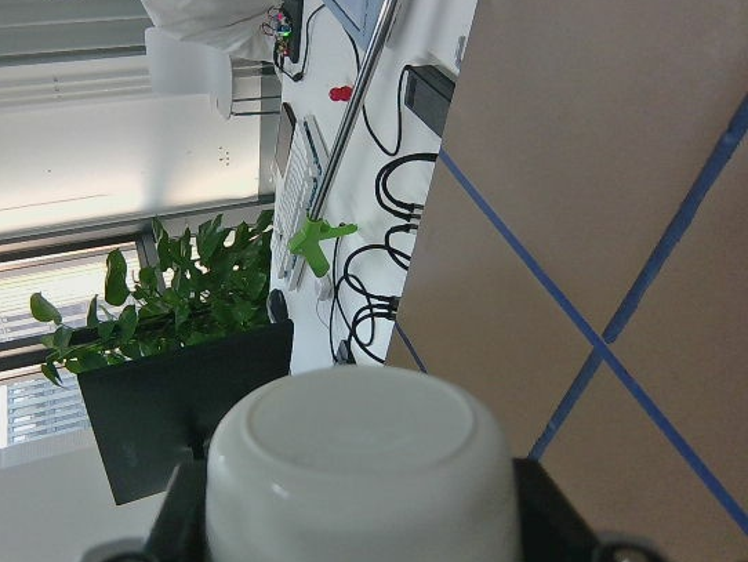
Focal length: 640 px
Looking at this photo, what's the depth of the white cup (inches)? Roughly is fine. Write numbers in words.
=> Four inches.
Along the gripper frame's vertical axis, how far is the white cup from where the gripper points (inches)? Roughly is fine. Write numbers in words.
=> Up one inch.
